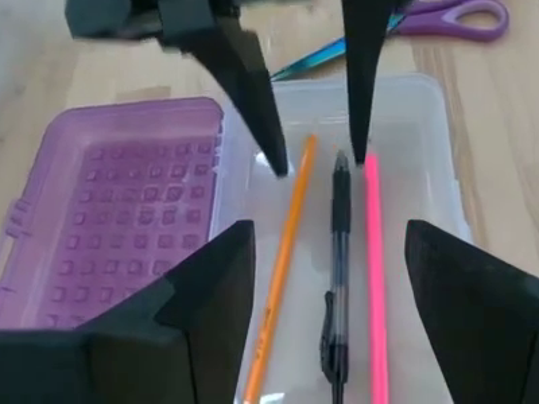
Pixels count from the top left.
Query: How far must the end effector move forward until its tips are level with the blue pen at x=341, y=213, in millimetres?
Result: About 136 millimetres along the axis.
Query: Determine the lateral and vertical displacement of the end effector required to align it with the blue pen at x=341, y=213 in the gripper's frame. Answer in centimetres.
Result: It's 1.8 centimetres right and 5.9 centimetres down in the gripper's frame.
